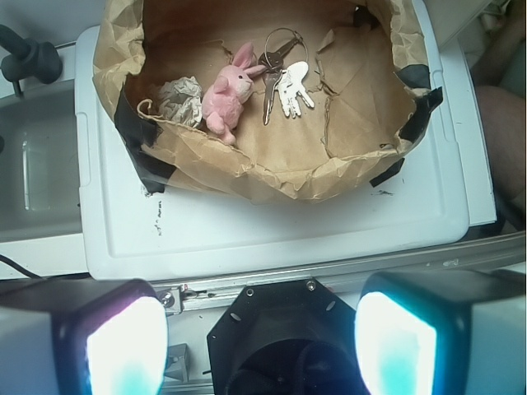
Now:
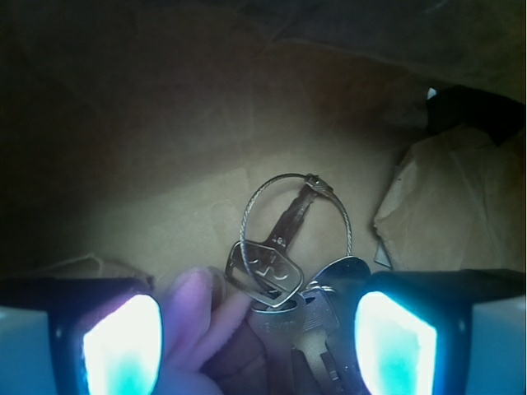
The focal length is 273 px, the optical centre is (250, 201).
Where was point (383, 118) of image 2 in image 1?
[334, 17]
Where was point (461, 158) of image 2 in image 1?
[363, 37]
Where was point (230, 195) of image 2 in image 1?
[266, 35]
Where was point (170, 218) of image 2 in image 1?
[244, 38]
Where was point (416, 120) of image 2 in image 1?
[349, 19]
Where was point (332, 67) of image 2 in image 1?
out of view
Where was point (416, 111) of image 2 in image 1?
[349, 15]
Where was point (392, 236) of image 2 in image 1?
[323, 62]
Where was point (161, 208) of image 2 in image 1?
[241, 34]
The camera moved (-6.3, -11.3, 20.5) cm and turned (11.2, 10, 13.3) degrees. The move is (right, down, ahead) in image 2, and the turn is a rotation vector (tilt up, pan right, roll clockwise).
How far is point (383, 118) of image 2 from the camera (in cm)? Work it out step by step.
In image 1: (334, 17)
Lens distortion: too large to triangulate
Estimated depth ≈ 11.8 cm
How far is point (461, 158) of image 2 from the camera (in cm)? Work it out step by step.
In image 1: (363, 37)
Lens distortion: too large to triangulate
Estimated depth ≈ 11.4 cm
